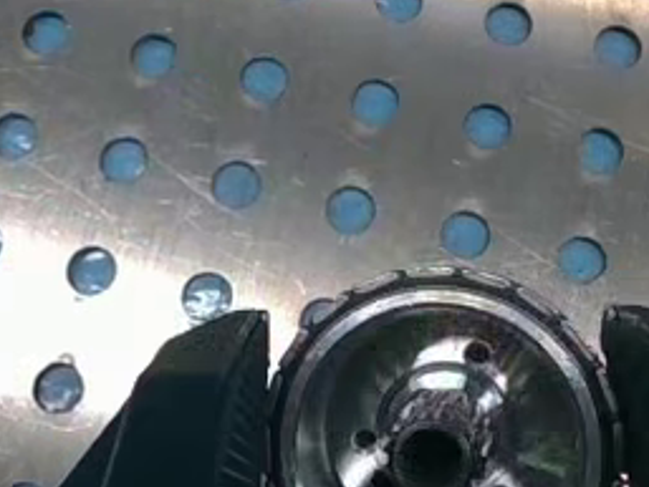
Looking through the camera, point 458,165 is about 15 cm away.
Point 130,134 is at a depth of 15 cm.
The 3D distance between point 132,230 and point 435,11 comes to 6 cm.
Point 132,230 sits 15 cm from the camera.
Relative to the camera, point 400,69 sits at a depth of 15 cm.
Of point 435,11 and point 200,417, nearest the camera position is point 200,417.
